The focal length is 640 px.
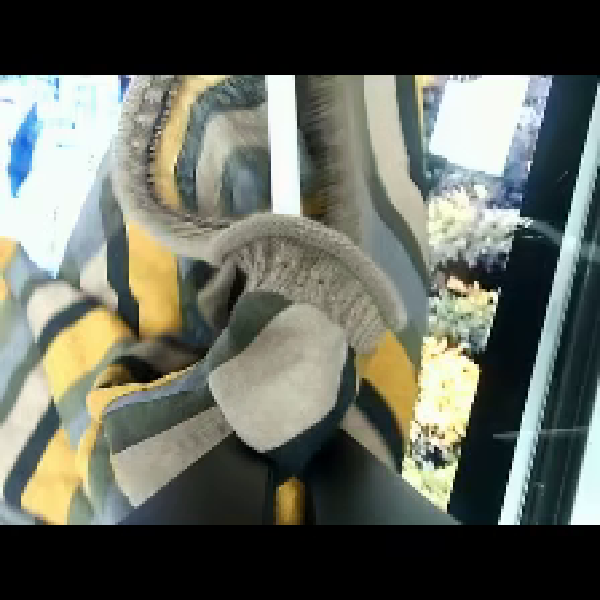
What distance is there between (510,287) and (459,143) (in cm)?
10.9

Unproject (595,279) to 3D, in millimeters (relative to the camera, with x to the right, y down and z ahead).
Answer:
(216, -21, 439)

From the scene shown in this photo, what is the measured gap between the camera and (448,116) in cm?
45.9

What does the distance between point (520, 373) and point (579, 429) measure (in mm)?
51

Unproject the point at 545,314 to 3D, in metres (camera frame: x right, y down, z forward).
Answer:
(0.180, 0.003, 0.435)

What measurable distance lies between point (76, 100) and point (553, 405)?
1.288 ft

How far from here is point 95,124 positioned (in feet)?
1.504

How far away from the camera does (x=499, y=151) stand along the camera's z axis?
0.453 m

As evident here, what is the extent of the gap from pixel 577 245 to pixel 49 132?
1.244 feet

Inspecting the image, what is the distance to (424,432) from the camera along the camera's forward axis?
415 millimetres

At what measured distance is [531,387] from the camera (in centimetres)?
42.6

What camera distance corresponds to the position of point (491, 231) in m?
0.442

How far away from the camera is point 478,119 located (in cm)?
45.8

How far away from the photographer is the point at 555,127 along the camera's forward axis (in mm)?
458

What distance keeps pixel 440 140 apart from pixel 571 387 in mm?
191

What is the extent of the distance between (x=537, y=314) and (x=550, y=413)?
0.066 metres

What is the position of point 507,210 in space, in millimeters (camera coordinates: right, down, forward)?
(158, -70, 445)

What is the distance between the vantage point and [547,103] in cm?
46.1
